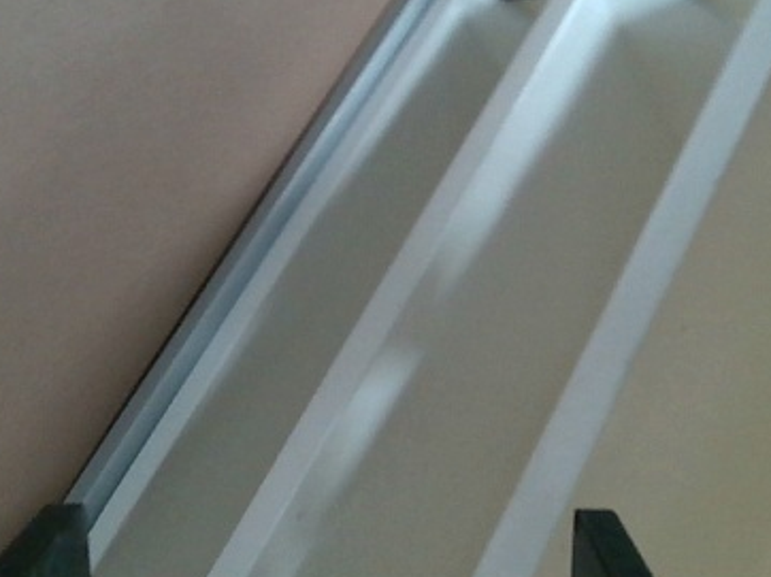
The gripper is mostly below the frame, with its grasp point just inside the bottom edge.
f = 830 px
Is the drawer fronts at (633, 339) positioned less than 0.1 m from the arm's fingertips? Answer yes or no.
Yes
